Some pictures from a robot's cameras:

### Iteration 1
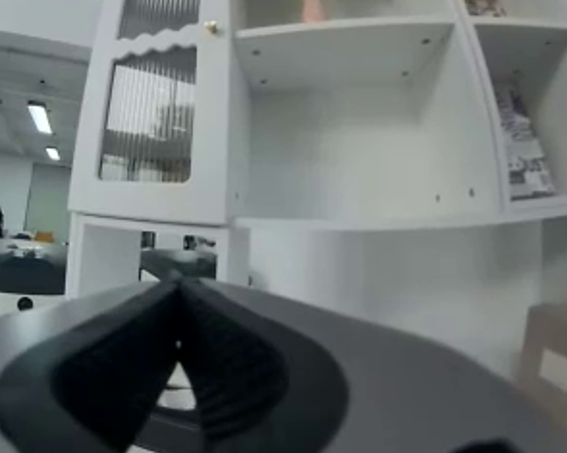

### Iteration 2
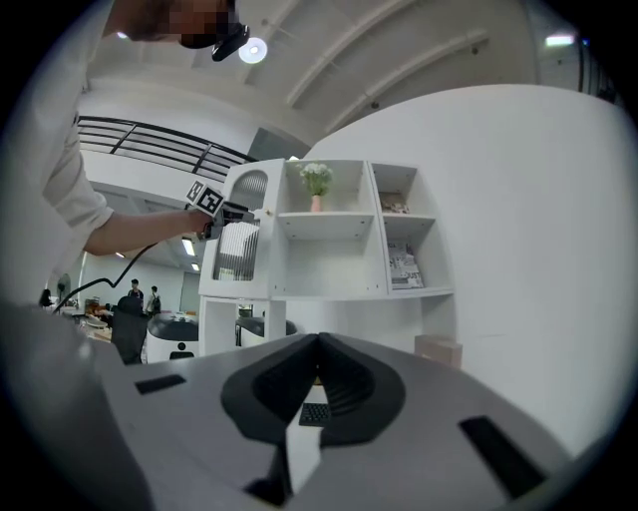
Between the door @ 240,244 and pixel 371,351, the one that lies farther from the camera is the door @ 240,244.
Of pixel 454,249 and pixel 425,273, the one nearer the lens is pixel 454,249.
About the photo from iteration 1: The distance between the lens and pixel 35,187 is 14.1 feet.
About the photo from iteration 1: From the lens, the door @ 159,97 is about 1.4 feet away.
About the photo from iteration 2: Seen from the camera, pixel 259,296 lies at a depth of 1.5 feet.
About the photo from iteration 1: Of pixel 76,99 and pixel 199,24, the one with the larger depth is pixel 76,99.
